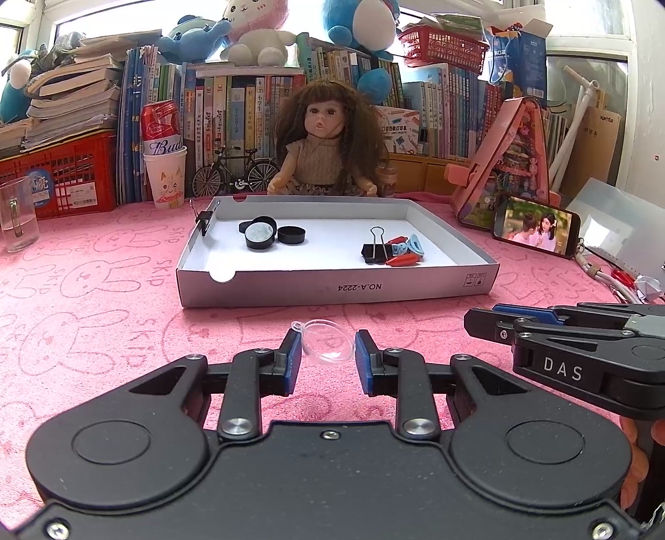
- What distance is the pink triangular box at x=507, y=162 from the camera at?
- 44.5 centimeters
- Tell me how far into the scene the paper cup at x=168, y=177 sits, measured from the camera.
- 43.9 centimeters
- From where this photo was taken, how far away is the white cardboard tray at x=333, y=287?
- 24.8 centimeters
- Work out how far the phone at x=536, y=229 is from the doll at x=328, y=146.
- 37.3 centimeters
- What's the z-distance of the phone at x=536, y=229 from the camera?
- 43.0 centimeters
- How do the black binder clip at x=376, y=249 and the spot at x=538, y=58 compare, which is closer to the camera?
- the black binder clip at x=376, y=249
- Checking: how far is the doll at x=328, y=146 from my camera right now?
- 48.4 centimeters
